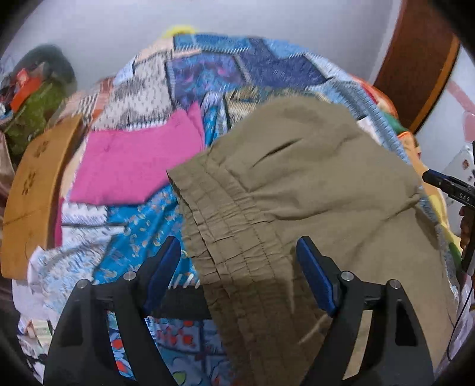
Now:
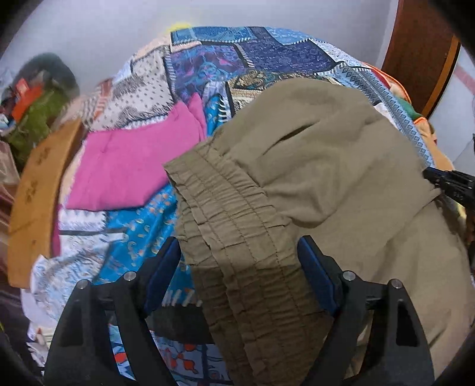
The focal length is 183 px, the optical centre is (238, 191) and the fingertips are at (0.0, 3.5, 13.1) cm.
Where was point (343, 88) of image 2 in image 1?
[330, 106]
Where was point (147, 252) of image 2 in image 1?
[149, 243]
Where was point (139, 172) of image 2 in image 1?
[141, 172]
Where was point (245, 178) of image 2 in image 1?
[237, 185]
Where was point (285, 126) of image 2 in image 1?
[272, 143]
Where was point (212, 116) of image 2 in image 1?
[210, 126]
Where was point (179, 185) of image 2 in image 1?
[181, 190]
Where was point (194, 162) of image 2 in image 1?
[195, 170]
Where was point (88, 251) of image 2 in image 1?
[91, 242]
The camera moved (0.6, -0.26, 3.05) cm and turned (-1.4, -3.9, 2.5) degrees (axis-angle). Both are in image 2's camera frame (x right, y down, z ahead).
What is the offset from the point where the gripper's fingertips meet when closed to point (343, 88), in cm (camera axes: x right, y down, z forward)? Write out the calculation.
Same point in image 1: (330, 106)
Lens distortion: too large to triangulate
Depth by eye ≈ 15.7 cm
Right of the camera ≈ 11.9 cm
Down from the camera ≈ -11.6 cm
From the fingertips = (right, down, depth) − fingertips = (11.9, -11.6, 15.7) − (0.0, 3.5, 13.1) = (11.9, -15.1, 2.6) cm
Would the fingertips close on that exact spot? no
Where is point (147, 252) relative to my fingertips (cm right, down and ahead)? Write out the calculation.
Same point in image 1: (149, 243)
Lens distortion: significant, but it mostly cancels in the depth
With the camera's turn undone = (149, 243) rotated by (1.4, 3.9, -2.5) degrees = (167, 240)
Parallax in x = 167 − 147 = 20 px
Pixels from centre = 167 − 238 = -71 px
Depth = (focal length × move right − pixels from centre × move ahead) / parallax = (183 × 0.6 − (-71) × 3.05) / 20 = (109.8 − (-216.55)) / 20 = 326.35 / 20 = 16.3 cm
Right of the camera ≈ -9.2 cm
Down from the camera ≈ 6.2 cm
From the fingertips = (right, down, depth) − fingertips = (-9.2, 6.2, 16.3) − (0.0, 3.5, 13.1) = (-9.2, 2.7, 3.2) cm
Would the fingertips close on that exact spot? no
